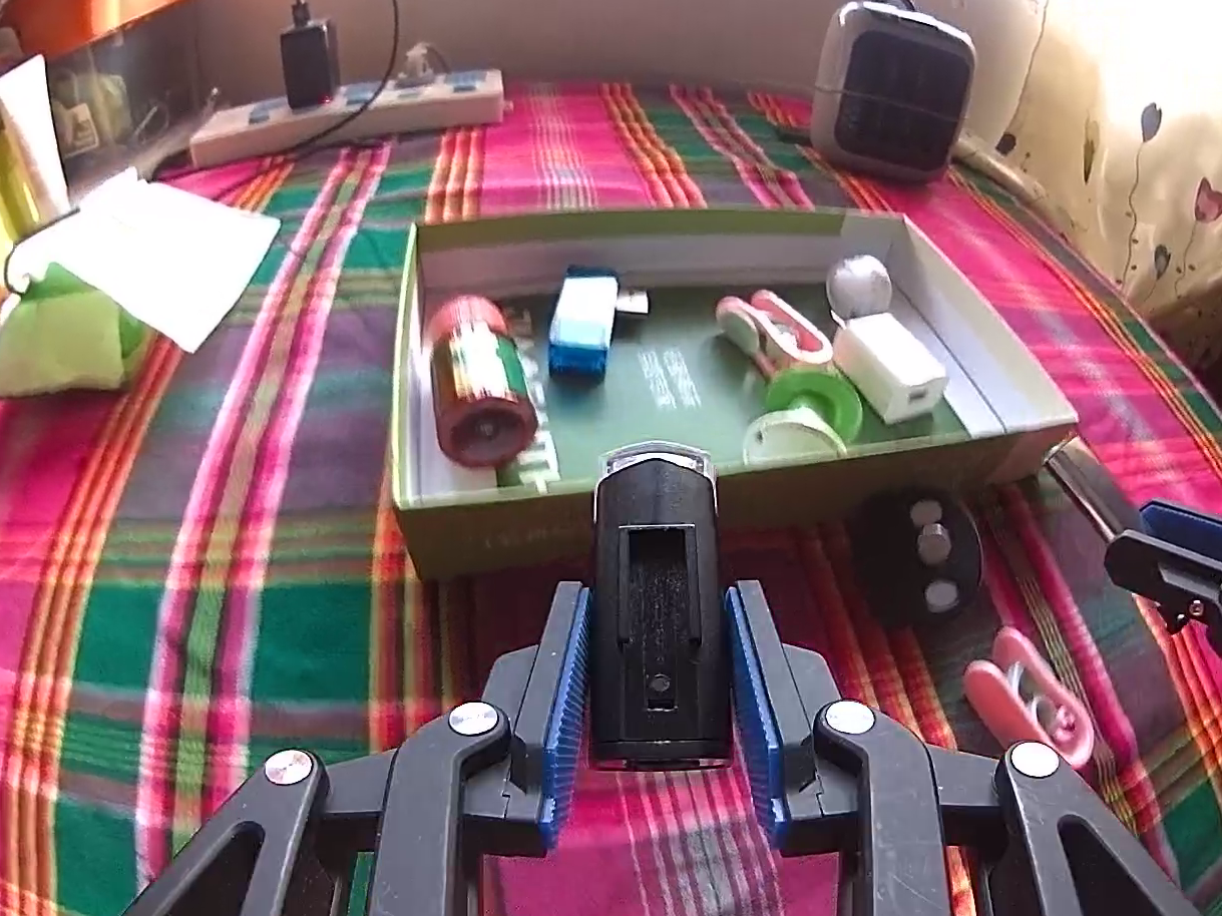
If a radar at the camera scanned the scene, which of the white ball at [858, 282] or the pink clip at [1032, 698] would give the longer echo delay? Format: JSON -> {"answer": "the white ball"}
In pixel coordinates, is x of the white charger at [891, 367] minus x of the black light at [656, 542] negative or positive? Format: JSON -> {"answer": "positive"}
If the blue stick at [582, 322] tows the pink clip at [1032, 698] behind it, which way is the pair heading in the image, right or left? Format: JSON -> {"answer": "left"}
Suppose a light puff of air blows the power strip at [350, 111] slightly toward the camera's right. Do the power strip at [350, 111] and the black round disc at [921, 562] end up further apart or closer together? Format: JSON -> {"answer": "closer together"}
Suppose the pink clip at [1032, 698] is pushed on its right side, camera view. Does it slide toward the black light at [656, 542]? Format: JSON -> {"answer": "yes"}
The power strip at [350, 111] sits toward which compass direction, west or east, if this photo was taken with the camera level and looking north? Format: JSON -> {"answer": "west"}
